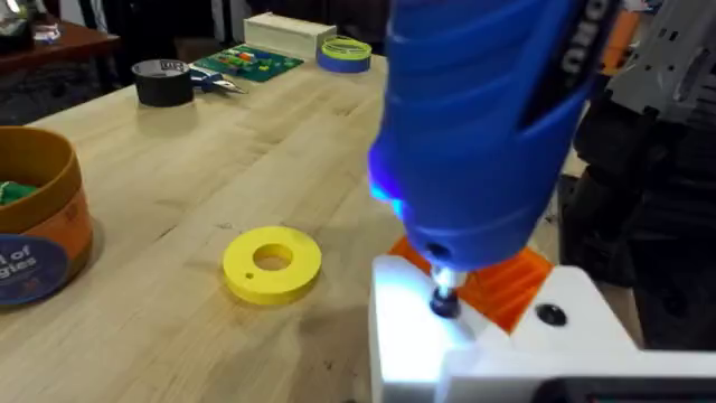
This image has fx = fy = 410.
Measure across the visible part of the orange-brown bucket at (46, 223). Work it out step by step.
Physical size ≈ 14.1 cm
Edge pixels: (46, 131), (46, 294)
Size in the image = 294 - 131 = 163 px
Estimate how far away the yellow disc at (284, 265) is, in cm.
36.3
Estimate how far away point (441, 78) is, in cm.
8.3
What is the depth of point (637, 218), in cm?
40.8
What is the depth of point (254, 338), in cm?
32.1
